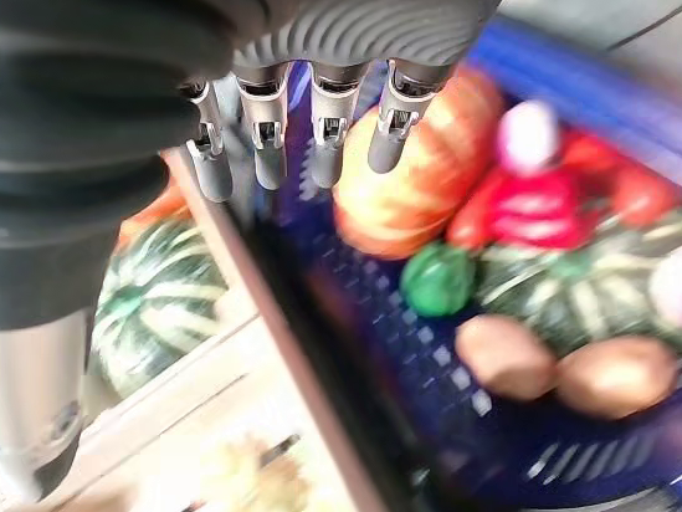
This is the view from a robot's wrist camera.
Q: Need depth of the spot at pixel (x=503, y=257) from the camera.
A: 45.6 cm
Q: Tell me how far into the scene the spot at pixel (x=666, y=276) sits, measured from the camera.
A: 36.7 cm
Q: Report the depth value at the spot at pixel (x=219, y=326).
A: 37.2 cm
